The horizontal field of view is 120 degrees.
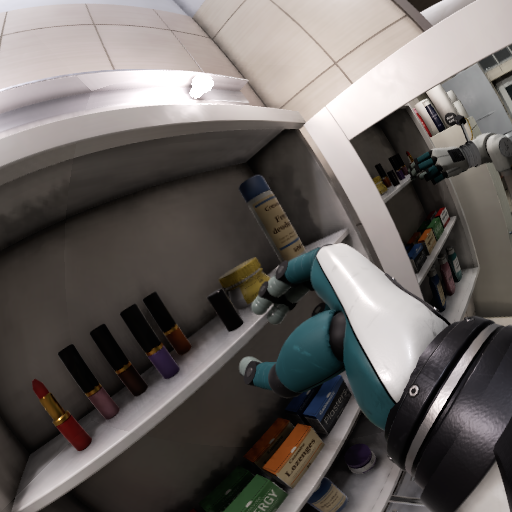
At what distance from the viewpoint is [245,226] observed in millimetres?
429

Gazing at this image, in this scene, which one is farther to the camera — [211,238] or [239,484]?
[211,238]

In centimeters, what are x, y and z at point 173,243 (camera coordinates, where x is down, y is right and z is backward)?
(-1.8, -11.7, -33.1)

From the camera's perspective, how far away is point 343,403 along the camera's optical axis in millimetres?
305

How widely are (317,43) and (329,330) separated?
2.388ft

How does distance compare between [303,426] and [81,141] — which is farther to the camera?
[303,426]

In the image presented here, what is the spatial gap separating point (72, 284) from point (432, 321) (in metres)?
0.317

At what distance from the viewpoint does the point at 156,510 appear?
0.568ft

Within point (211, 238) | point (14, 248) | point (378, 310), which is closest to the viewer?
point (378, 310)

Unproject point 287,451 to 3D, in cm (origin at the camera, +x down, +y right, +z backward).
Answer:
(23.8, 3.8, -22.8)

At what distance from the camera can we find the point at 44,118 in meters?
0.157

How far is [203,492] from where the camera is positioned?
222mm

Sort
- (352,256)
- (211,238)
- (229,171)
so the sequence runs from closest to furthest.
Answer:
(352,256), (211,238), (229,171)

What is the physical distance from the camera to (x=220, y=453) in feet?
0.867

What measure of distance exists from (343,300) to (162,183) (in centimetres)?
33.6

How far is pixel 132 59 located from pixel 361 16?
1.878ft

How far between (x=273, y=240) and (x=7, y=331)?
38.0 centimetres

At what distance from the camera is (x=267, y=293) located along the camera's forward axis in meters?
0.189

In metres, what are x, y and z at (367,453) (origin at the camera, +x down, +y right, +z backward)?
(0.387, 0.219, -0.331)

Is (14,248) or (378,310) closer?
(378,310)

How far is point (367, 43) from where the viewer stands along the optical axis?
1.307ft

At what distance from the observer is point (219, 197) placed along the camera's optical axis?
41.1 centimetres

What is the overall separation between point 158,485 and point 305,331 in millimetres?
314
